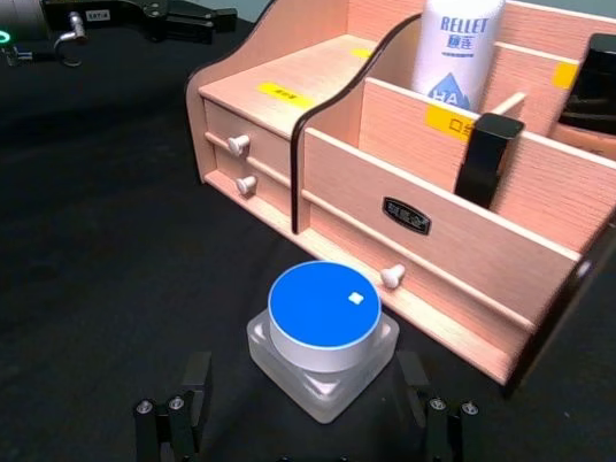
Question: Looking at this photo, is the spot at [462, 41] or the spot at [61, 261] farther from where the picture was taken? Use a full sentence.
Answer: Between the spot at [462, 41] and the spot at [61, 261], the greater distance from the camera belongs to the spot at [61, 261].

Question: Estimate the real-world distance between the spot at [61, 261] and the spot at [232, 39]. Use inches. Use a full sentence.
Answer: The distance of the spot at [61, 261] from the spot at [232, 39] is about 18.4in.

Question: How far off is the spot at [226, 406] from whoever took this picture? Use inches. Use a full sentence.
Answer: The picture puts the spot at [226, 406] at a depth of 9.3in.

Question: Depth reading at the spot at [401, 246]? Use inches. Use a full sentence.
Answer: The z-distance from the camera to the spot at [401, 246] is 10.3in.

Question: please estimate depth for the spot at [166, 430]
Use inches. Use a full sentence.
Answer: In camera coordinates, the spot at [166, 430] has a depth of 5.4in.

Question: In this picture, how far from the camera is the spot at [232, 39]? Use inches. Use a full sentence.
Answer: The scene depth at the spot at [232, 39] is 25.9in.

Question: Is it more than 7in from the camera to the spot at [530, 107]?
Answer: yes

